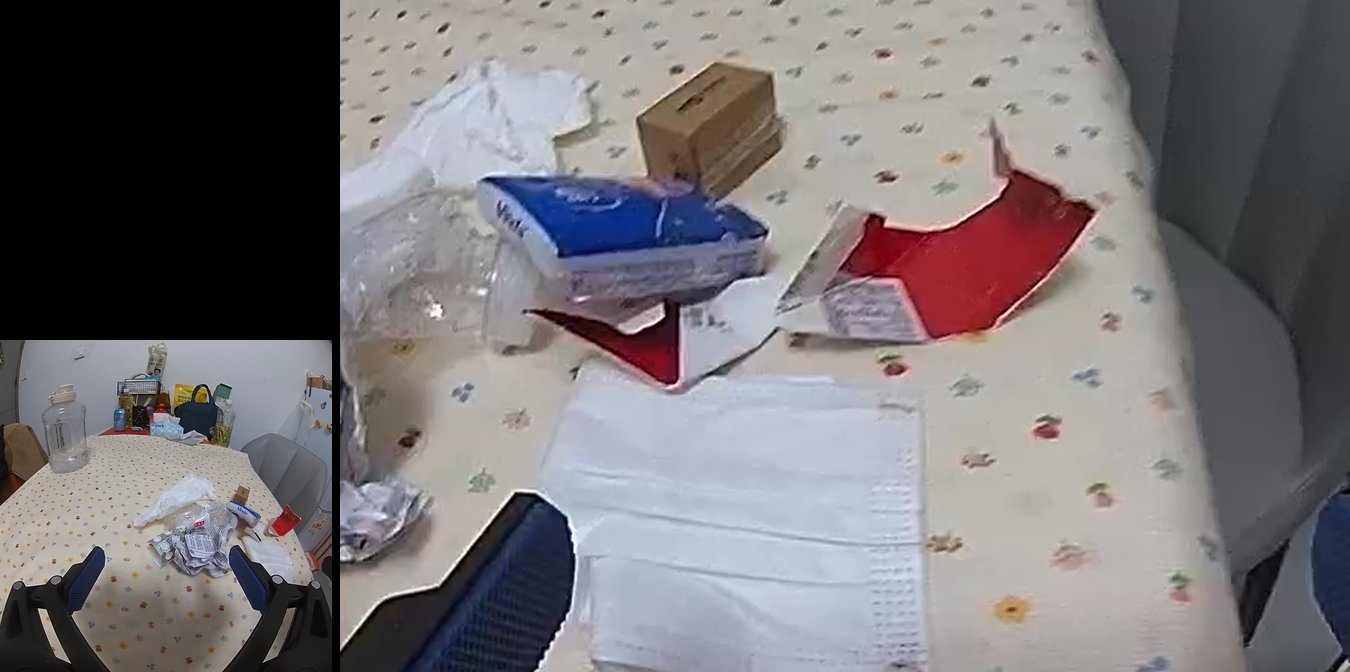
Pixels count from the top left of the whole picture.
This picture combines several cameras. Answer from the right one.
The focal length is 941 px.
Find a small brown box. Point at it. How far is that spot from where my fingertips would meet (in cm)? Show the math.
Where the fingertips would meet: at (944, 485), depth: about 12.9 cm
Small brown box: at (711, 121), depth: about 30.4 cm
Forward = object depth - fingertip depth = 30.4 - 12.9 = 17.5 cm
Right of the fingertips: about -7.6 cm
Down from the fingertips: about -7.2 cm
Distance = sqrt(forward^2 + right^2 + down^2) = sqrt(17.5^2 + (-7.6)^2 + (-7.2)^2) = 20.4 cm
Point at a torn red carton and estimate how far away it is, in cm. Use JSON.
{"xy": [970, 265], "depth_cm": 29.0}
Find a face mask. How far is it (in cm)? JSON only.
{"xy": [772, 540], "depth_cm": 20.8}
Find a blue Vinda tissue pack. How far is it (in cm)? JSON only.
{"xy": [635, 235], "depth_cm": 24.6}
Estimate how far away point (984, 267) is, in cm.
28.7
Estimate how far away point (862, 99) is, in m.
0.368
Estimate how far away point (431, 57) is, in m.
0.417
